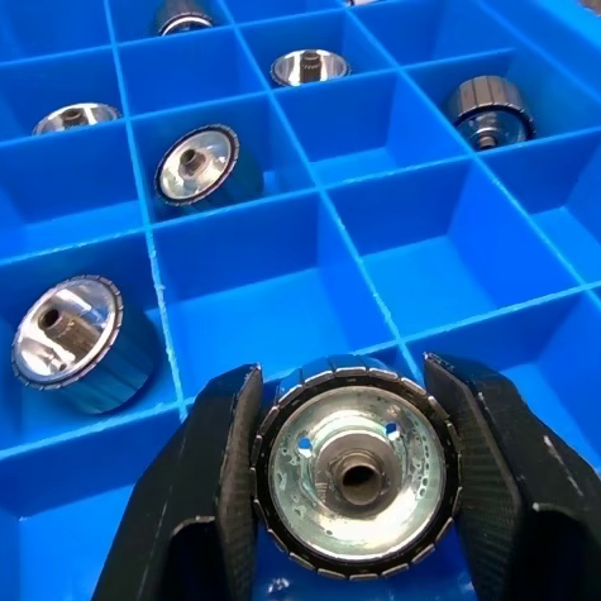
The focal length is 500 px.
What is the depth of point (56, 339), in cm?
12.8
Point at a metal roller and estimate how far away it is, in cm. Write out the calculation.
Location: (85, 347)
Edge pixels: (36, 303), (133, 395)
Size in the image = sqrt((133 - 36)**2 + (395 - 303)**2) = 134 px
Physical size ~ 3.6 cm
Depth = focal length * physical size / size in the image = 500 * 3.6 / 134 = 13.4 cm
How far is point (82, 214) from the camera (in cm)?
18.7
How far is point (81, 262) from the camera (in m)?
0.138
